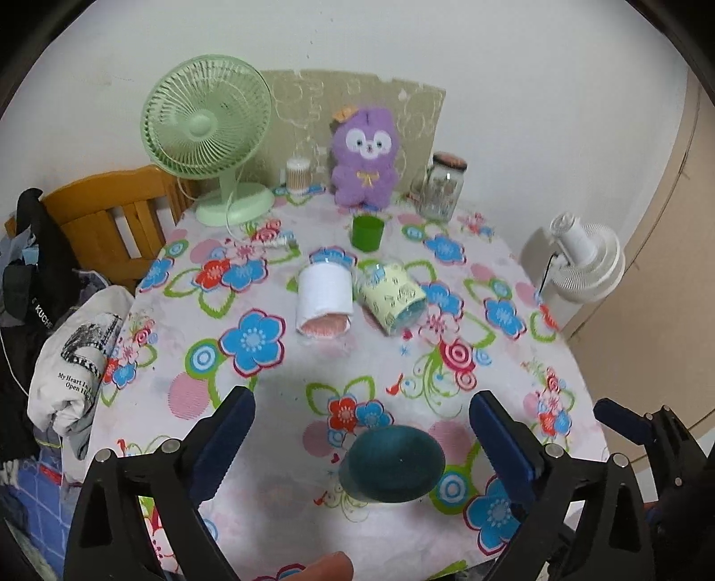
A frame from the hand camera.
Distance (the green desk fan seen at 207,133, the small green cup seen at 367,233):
30.2 cm
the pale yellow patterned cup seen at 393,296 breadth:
6.6 cm
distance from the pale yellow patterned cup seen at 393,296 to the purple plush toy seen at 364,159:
33.2 cm
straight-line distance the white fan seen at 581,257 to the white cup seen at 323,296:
77.8 cm
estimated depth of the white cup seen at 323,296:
29.8 cm
